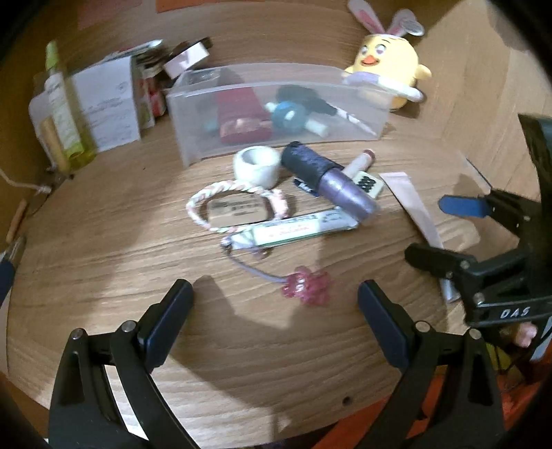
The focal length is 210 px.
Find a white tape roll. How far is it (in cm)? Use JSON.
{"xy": [257, 165], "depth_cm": 15.9}
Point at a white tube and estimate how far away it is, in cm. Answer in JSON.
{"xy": [300, 226], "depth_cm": 13.8}
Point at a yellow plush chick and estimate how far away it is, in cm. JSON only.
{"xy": [386, 65], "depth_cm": 27.4}
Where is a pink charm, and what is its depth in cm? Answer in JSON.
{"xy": [306, 284], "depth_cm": 12.3}
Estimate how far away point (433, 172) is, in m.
0.220
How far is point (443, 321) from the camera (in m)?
0.102
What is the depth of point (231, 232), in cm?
14.6
